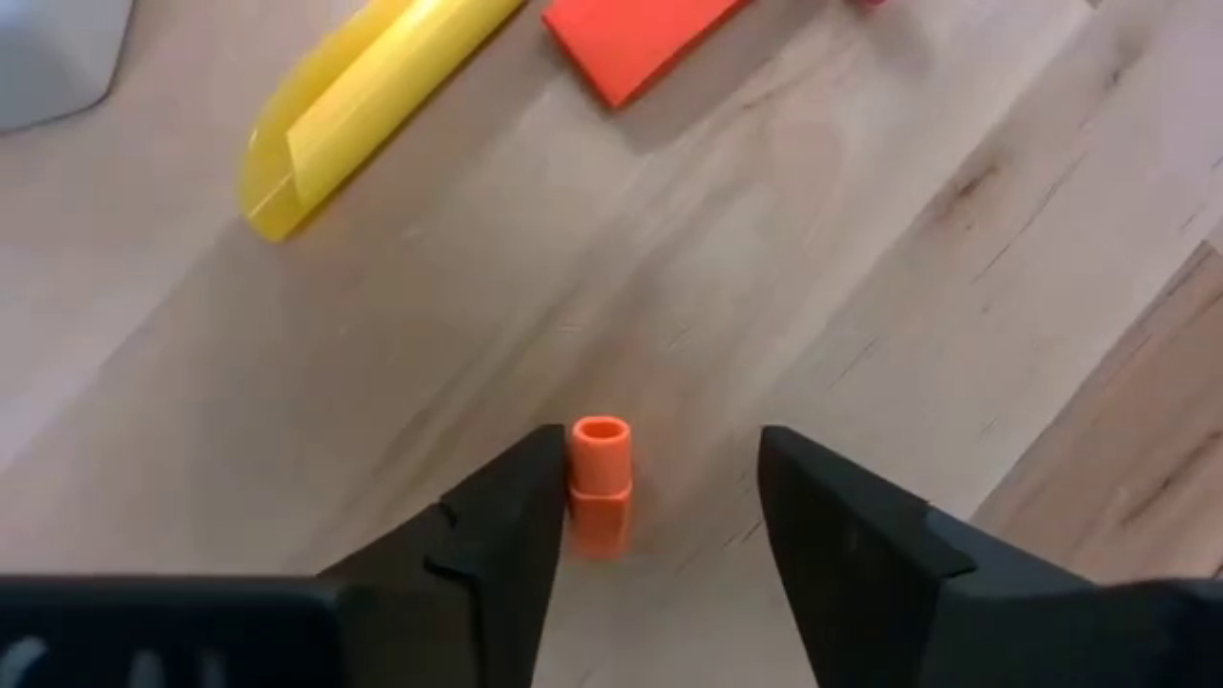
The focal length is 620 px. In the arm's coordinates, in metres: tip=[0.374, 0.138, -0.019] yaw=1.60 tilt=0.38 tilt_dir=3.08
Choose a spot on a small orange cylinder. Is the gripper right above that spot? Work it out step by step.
Small orange cylinder: at (600, 478)
Spot straight below the gripper: (672, 456)
Gap right in the picture ≈ -0.013 m
Gap up in the picture ≈ -0.002 m
Picture right, in the arm's axes = (cos(yaw), sin(yaw)) = (cos(1.60), sin(1.60)) = (-0.029, 1.000)
Picture up, in the arm's axes = (-sin(yaw), cos(yaw)) = (-1.000, -0.029)
Move = gap right * picture right + gap up * picture up = -0.013 * (-0.029, 1.000) + (-0.002) * (-1.000, -0.029) = (0.002, -0.013) m
Target = tip + move = (0.374, 0.138) + (0.002, -0.013) = (0.376, 0.125) m
Length of the move = sqrt(0.002^2 + (-0.013)^2) = 0.013 m
Lined up (within 0.02 m)? 0.013 < 0.02, so yes
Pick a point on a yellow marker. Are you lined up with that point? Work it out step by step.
Yellow marker: at (364, 94)
Spot straight below the gripper: (672, 456)
Gap right in the picture ≈ -0.049 m
Gap up in the picture ≈ 0.057 m
Picture right, in the arm's axes = (cos(yaw), sin(yaw)) = (cos(1.60), sin(1.60)) = (-0.029, 1.000)
Picture up, in the arm's axes = (-sin(yaw), cos(yaw)) = (-1.000, -0.029)
Move = gap right * picture right + gap up * picture up = -0.049 * (-0.029, 1.000) + 0.057 * (-1.000, -0.029) = (-0.056, -0.051) m
Target = tip + move = (0.374, 0.138) + (-0.056, -0.051) = (0.318, 0.087) m
Length of the move = sqrt((-0.056)^2 + (-0.051)^2) = 0.076 m
Lined up (within 0.02 m)? 0.076 >= 0.02, so no
